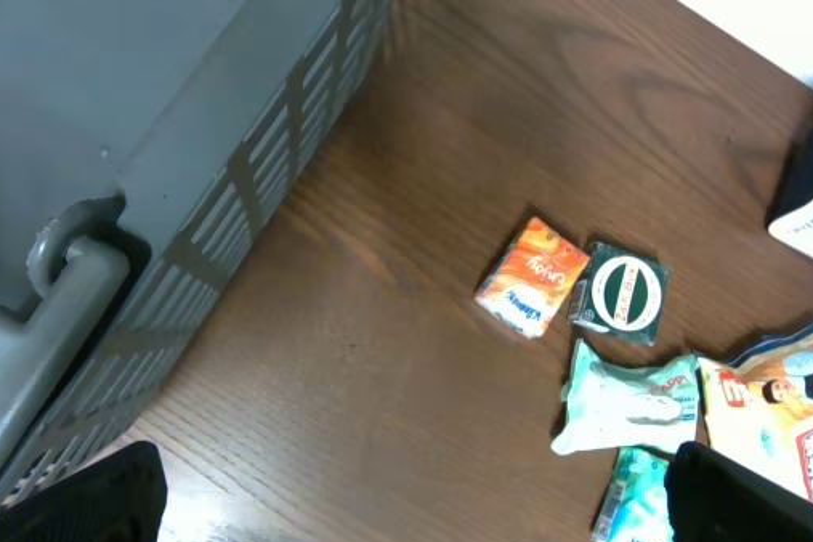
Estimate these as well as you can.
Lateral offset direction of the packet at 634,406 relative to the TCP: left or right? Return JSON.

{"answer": "right"}

